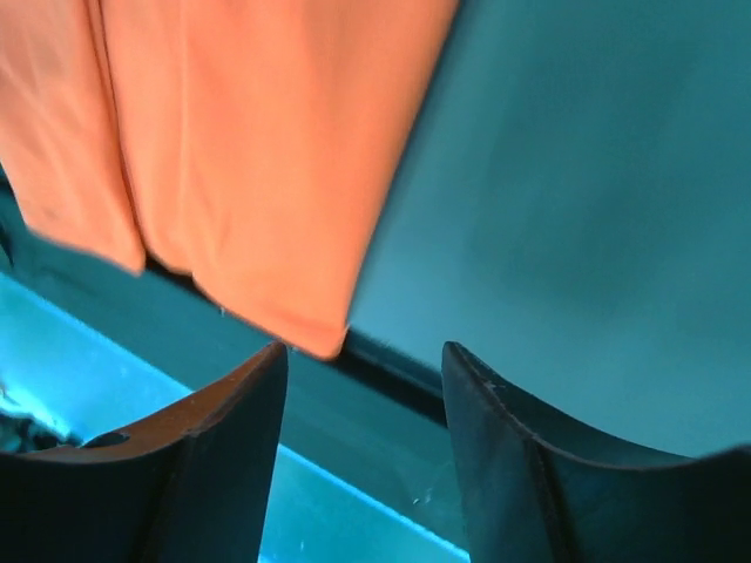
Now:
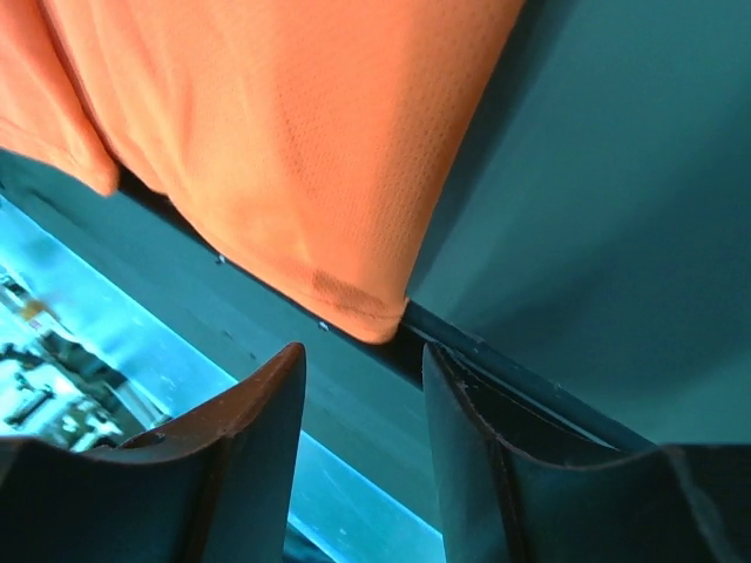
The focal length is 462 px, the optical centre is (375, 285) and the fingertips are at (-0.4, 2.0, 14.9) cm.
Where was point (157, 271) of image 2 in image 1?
[160, 327]
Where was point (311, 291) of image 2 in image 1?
[289, 326]
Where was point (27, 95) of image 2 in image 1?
[95, 208]
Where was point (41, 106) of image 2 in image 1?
[101, 211]
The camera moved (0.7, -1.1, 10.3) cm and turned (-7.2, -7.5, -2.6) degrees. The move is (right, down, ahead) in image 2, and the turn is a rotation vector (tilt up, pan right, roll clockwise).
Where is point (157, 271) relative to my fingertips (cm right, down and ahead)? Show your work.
In image 1: (160, 327)
Lens distortion: small
With the camera's turn undone = (160, 327) rotated by (7.2, 7.5, 2.6) degrees = (230, 260)
Shift in x = 230 - 157 = 73 px
Pixels from centre = 230 - 375 = -145 px
Depth = (focal length · move right - pixels from centre · move ahead) / shift = (462 · 0.7 - (-145) · 10.3) / 73 = (323.4 - (-1493.5)) / 73 = 1816.9 / 73 = 24.9 cm
Right of the camera = (x - centre x) · depth / focal length = (157 - 375) · 24.9 / 462 = -11.7 cm
Down from the camera = (y - centre y) · depth / focal length = (271 - 285) · 24.9 / 462 = -0.8 cm
Offset = (right, down, depth) - fingertips = (-11.7, -0.8, 24.9) - (-0.4, 2.0, 14.9) = (-11.3, -2.8, 10.0) cm
Would the fingertips close on that exact spot? no
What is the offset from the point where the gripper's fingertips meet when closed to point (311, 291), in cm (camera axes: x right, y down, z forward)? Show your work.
In image 1: (289, 326)
Lens distortion: small
With the camera's turn undone = (289, 326) rotated by (7.2, 7.5, 2.6) degrees = (350, 265)
Shift in x = 350 - 311 = 39 px
Pixels from centre = 350 - 375 = -25 px
Depth = (focal length · move right - pixels from centre · move ahead) / shift = (462 · 0.7 - (-25) · 10.3) / 39 = (323.4 - (-257.5)) / 39 = 580.9 / 39 = 14.9 cm
Right of the camera = (x - centre x) · depth / focal length = (311 - 375) · 14.9 / 462 = -2.1 cm
Down from the camera = (y - centre y) · depth / focal length = (291 - 285) · 14.9 / 462 = 0.2 cm
Offset = (right, down, depth) - fingertips = (-2.1, 0.2, 14.9) - (-0.4, 2.0, 14.9) = (-1.7, -1.8, 0.0) cm
Would the fingertips close on that exact spot? maybe
